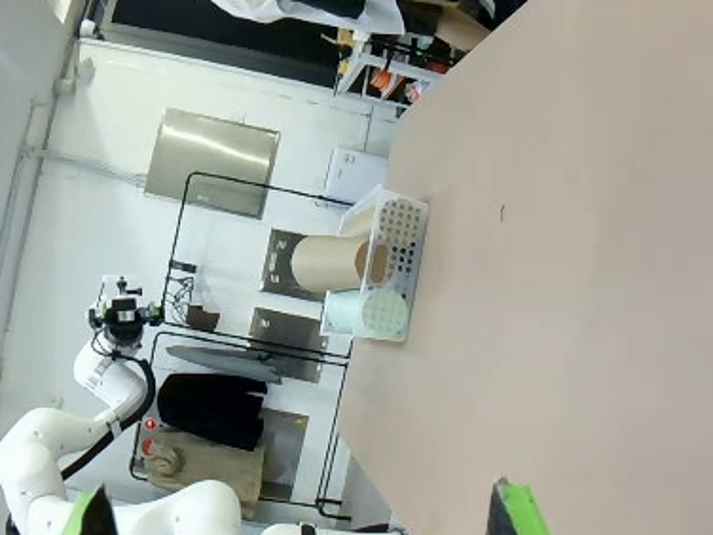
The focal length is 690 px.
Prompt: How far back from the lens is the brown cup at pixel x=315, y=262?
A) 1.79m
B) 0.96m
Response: B

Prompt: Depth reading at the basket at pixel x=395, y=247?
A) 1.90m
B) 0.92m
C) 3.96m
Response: B

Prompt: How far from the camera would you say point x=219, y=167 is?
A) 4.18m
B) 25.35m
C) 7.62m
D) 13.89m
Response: A

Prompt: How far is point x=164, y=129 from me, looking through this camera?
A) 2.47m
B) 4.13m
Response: B

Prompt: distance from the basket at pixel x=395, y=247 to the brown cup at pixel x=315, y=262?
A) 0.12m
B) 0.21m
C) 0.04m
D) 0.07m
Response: A

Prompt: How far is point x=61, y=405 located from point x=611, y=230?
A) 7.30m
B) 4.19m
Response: B

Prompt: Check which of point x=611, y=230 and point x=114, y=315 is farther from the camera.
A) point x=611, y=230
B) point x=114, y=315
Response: B

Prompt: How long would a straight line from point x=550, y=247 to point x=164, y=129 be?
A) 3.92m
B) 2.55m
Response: A

